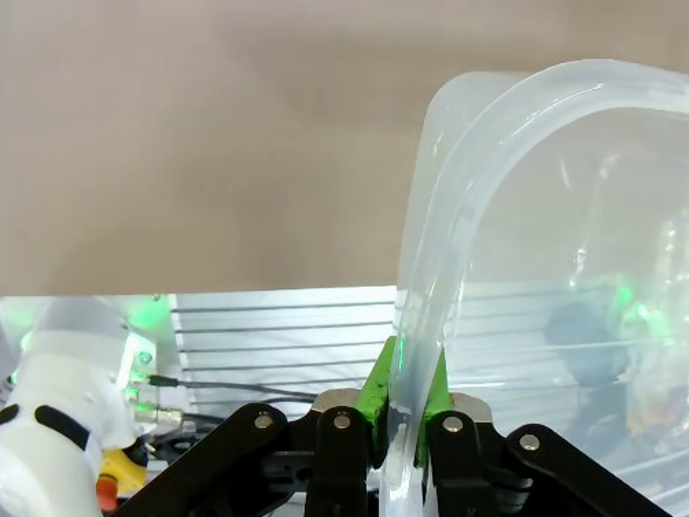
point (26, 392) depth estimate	40 centimeters
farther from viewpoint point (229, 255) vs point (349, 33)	point (229, 255)
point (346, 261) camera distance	40 centimeters
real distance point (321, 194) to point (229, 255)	9 centimeters
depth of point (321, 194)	37 centimeters
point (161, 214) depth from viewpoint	36 centimeters
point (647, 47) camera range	34 centimeters
